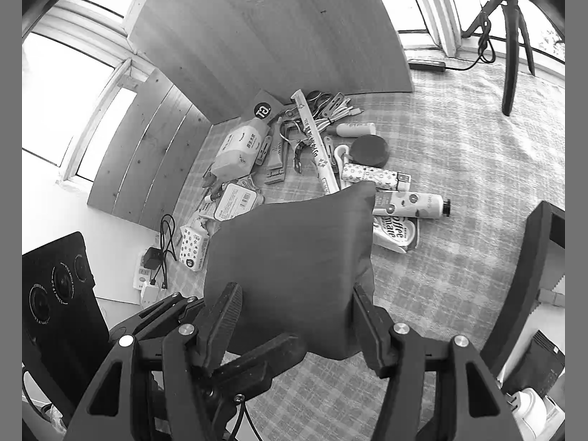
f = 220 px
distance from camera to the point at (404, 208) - 20.2 cm
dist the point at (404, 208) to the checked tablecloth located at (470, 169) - 9.9 cm
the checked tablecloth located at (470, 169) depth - 18.1 cm
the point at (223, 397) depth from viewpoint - 6.3 cm
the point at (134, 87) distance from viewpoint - 43.1 cm
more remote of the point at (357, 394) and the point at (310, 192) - the point at (310, 192)
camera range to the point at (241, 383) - 6.8 cm
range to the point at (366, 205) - 12.2 cm
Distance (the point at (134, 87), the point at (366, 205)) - 71.5 cm
